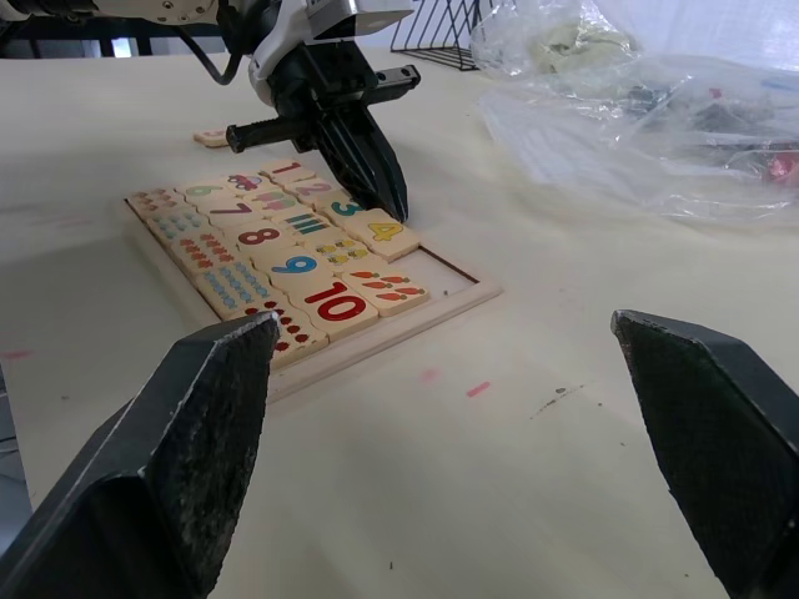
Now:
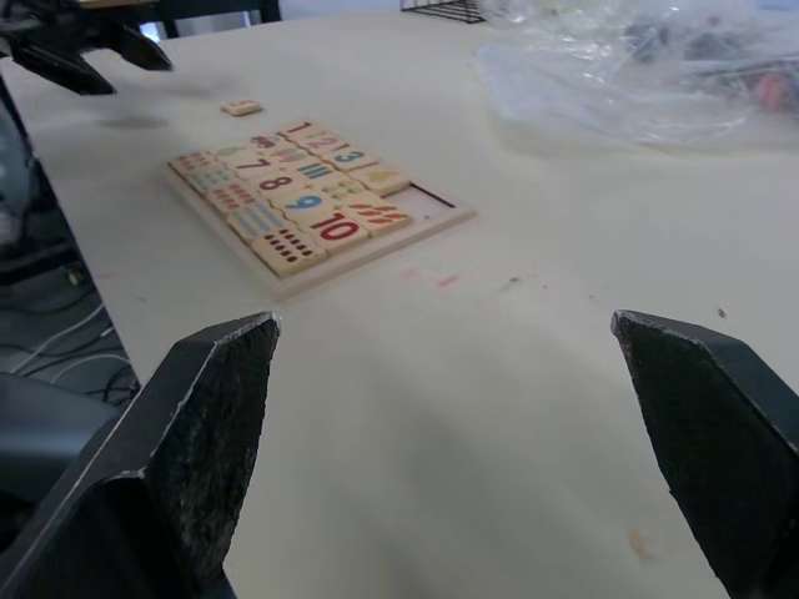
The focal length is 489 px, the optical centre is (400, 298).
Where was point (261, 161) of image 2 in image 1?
[241, 206]
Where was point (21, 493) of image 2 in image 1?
out of view
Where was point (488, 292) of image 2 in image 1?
[535, 405]
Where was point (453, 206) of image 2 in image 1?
[476, 281]
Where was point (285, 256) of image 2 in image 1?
hidden
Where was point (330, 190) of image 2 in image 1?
[326, 250]
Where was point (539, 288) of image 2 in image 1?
[597, 403]
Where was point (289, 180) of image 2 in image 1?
[275, 233]
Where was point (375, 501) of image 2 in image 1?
out of view
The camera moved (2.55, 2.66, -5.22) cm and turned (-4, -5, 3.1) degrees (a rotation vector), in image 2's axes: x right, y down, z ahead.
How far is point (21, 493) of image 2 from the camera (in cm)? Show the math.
Same point in image 1: out of view, so can't triangulate
Depth by eye ≈ 34.8 cm
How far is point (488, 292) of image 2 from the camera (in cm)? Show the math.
Same point in image 1: (535, 405)
Lens distortion: small
Without the rotation = (535, 405) rotated by (4, 5, -3.1) degrees = (585, 364)
Disparity in x = 585 − 488 = 97 px
Pixels from centre = 585 − 400 = 185 px
Depth = (focal length × move right − pixels from centre × move ahead) / disparity = (489 × 2.55 − 185 × (-5.22)) / 97 = (1246.95 − (-965.7)) / 97 = 2212.65 / 97 = 22.8 cm
